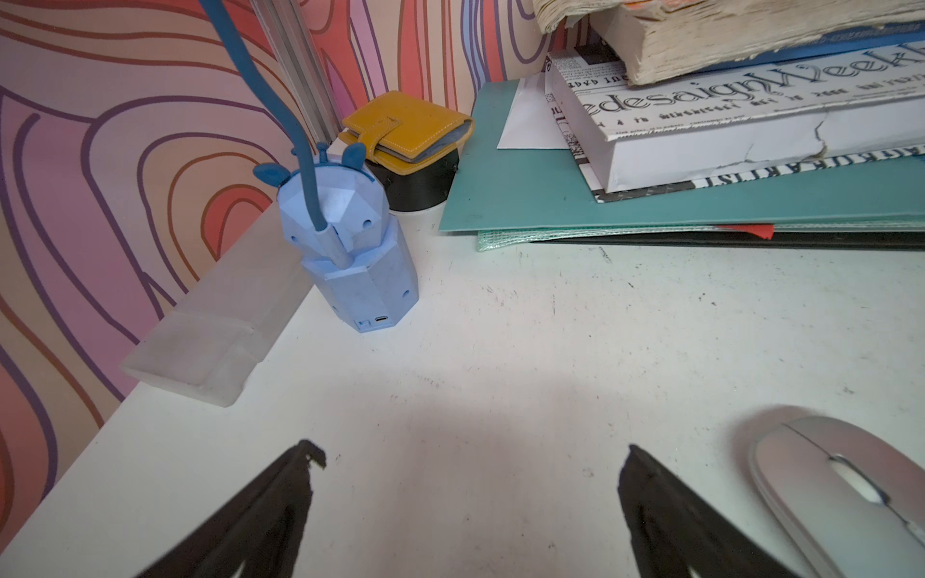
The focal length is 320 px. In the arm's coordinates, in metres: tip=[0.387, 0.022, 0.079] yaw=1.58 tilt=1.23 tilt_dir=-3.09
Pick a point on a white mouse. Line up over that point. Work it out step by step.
White mouse: at (843, 490)
Going straight down, the gripper lands at: (483, 519)
Error right in the picture ≈ 0.141 m
Error up in the picture ≈ 0.003 m
Picture right, in the arm's axes = (cos(yaw), sin(yaw)) = (cos(1.58), sin(1.58)) = (-0.009, 1.000)
Picture up, in the arm's axes = (-sin(yaw), cos(yaw)) = (-1.000, -0.009)
Move = error right · picture right + error up · picture up = 0.141 · (-0.009, 1.000) + 0.003 · (-1.000, -0.009) = (-0.004, 0.141) m
New position = tip + move = (0.387, 0.022) + (-0.004, 0.141) = (0.383, 0.163) m
Length of the move = √((-0.004)² + 0.141²) = 0.141 m
Already lined up (within 0.02 m)? 0.141 ≥ 0.02, so no
